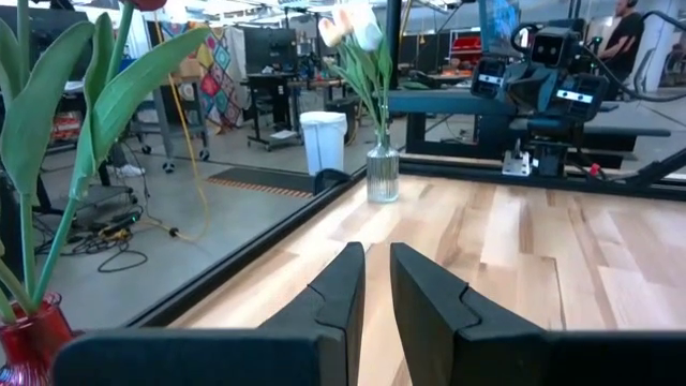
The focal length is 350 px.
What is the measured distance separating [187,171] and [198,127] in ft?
2.236

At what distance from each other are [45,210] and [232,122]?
10.812ft

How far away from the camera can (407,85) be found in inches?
46.41

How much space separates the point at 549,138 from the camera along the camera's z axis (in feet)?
2.144

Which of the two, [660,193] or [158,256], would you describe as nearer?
[660,193]

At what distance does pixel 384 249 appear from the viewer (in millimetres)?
477

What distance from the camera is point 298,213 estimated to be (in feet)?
1.844

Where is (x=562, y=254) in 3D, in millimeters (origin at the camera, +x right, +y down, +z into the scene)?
(279, 76, 445)

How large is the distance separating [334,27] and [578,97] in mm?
380

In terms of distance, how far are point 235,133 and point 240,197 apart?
2844 mm

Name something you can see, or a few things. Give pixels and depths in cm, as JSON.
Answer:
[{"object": "narrow slit", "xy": [377, 257], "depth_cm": 45.6}]

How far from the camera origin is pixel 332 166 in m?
3.387

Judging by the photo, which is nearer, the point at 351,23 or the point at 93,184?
the point at 351,23

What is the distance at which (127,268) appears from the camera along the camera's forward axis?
2.030m

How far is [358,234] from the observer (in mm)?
521

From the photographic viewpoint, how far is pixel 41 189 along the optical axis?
2586 millimetres

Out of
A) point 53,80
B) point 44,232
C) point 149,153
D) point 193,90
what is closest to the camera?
point 53,80

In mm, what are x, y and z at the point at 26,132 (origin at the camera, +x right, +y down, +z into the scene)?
(-166, -33, 179)
